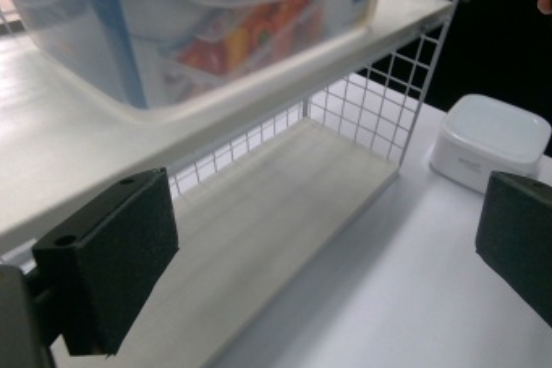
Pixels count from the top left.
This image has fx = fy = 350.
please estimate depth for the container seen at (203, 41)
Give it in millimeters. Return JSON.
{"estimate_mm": 141}
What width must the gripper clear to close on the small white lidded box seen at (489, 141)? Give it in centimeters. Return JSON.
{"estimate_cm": 11.0}
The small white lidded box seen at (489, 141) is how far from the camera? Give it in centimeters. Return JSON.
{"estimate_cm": 40.1}
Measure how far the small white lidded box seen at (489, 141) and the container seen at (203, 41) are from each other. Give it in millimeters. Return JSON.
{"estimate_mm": 364}
